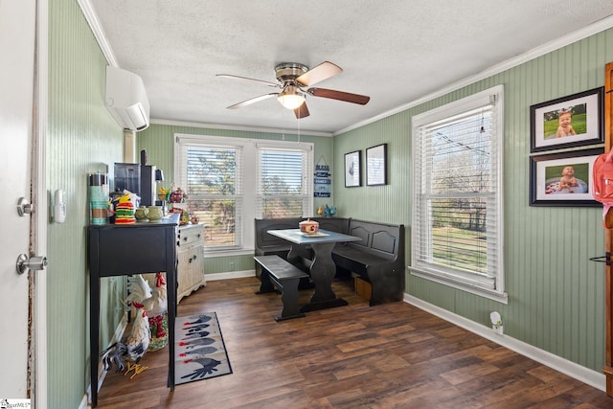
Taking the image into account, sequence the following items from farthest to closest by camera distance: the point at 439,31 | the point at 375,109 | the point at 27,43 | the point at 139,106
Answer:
the point at 375,109
the point at 139,106
the point at 439,31
the point at 27,43

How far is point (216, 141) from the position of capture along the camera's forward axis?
482cm

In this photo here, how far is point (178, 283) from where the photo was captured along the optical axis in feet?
12.2

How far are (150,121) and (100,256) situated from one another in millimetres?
3106

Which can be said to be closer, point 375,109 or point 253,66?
point 253,66

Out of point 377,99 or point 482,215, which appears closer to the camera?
point 482,215

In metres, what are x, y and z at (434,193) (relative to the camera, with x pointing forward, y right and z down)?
(3.49, 1.46, -0.13)

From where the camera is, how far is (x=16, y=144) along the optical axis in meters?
1.10

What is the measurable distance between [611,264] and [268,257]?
3377 mm

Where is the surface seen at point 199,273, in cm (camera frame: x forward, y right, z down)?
(430, -150, 97)

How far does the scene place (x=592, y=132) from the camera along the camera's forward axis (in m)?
2.12

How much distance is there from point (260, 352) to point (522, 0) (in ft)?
10.1

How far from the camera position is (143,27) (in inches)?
83.7

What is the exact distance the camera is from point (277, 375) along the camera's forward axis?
88.0 inches

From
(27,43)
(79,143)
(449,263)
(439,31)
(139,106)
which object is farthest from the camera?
(449,263)

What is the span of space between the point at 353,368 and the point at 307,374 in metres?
0.36

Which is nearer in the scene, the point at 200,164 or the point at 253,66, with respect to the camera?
the point at 253,66

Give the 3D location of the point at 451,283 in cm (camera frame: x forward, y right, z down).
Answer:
(322, 153, 83)

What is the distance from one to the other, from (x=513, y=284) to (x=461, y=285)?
53 centimetres

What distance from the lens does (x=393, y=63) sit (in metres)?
2.71

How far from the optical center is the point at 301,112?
3172mm

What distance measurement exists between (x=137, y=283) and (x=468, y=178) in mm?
3232

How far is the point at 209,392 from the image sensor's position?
6.73 feet
